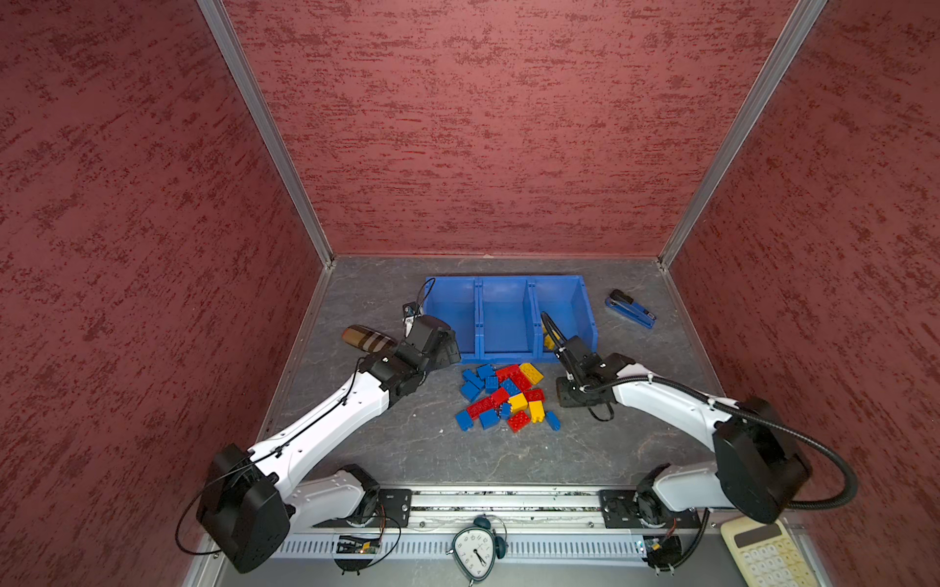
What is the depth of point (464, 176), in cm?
101.7
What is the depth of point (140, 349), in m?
0.588
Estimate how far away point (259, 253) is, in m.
0.904
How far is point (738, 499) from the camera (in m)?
0.462
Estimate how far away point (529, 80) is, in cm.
81.8
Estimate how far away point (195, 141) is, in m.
0.701
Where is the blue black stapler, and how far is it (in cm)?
(622, 304), 107.6 cm
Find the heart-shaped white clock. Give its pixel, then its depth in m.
(475, 549), 0.681 m
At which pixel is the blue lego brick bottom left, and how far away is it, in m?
(463, 419), 0.882 m
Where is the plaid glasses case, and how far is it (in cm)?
(363, 338), 99.0 cm
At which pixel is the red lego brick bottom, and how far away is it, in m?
(517, 422), 0.861 m
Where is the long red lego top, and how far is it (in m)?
(515, 373), 0.945 m
